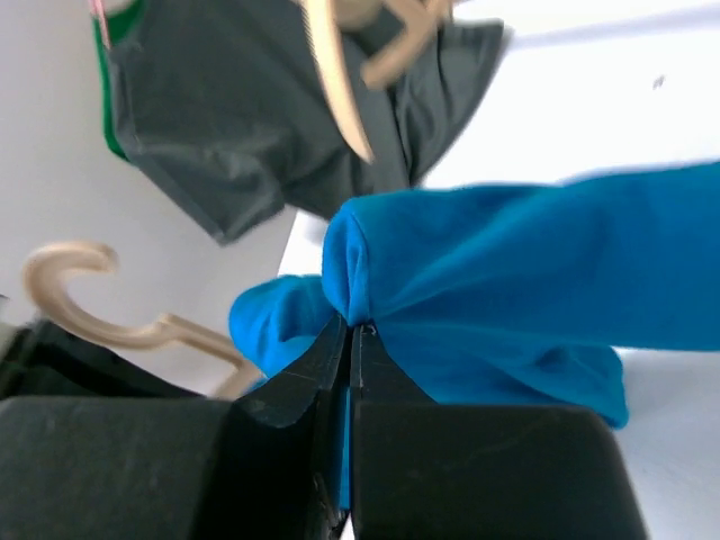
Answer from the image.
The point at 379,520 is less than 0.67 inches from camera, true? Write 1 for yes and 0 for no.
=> 0
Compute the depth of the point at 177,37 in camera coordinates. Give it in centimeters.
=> About 54.1 centimeters.
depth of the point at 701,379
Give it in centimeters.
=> I'd estimate 36.3 centimeters.
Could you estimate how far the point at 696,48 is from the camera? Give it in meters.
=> Maybe 0.418 meters.
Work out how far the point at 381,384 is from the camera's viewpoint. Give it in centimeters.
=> About 8.6 centimeters from the camera.
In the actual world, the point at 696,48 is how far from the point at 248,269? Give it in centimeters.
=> Straight line: 72.2 centimeters.
